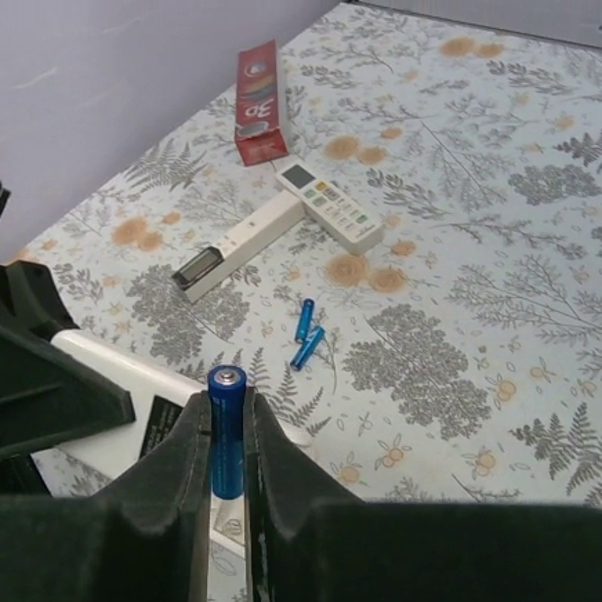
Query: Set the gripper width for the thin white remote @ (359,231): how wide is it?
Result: ~3.9 cm.
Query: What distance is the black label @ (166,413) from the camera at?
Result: ~21.6 cm.
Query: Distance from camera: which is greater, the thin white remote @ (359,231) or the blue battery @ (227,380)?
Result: The thin white remote.
